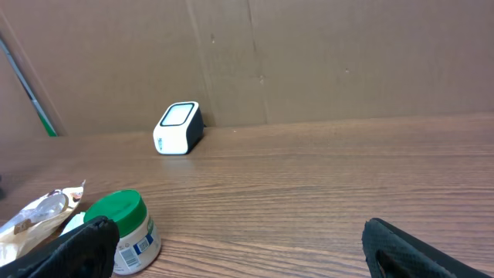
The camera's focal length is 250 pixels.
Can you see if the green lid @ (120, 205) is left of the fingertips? yes
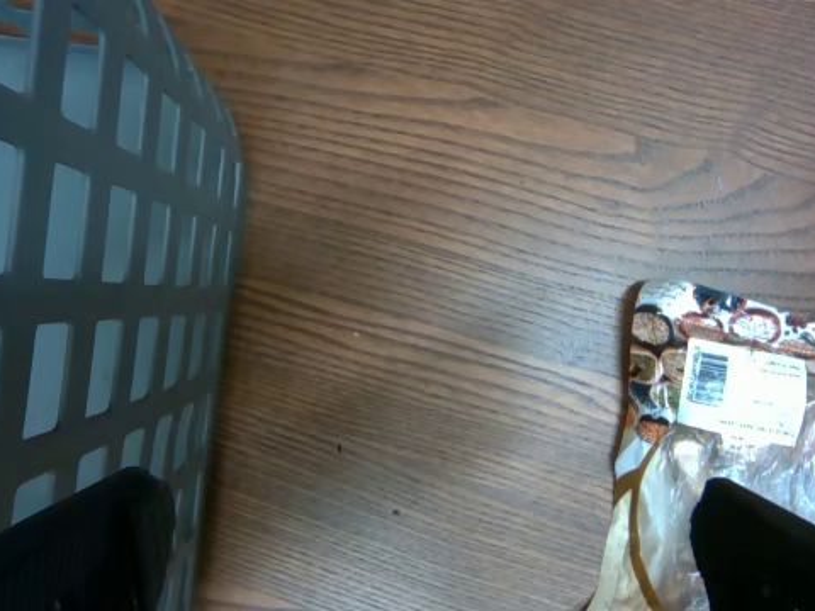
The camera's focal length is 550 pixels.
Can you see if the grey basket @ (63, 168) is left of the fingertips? yes
